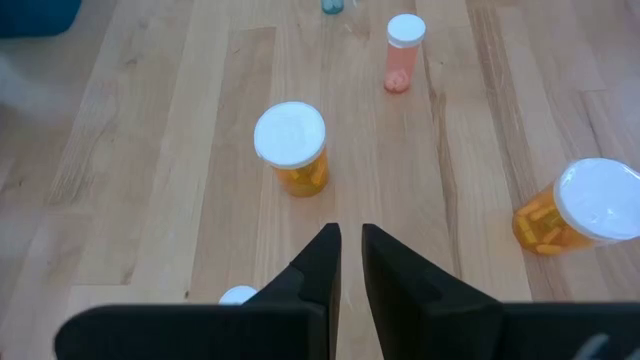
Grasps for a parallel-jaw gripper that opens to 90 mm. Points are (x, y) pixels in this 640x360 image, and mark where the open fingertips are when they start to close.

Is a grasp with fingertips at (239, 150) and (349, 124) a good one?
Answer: Yes

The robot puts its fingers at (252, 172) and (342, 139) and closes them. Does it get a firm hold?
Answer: Yes

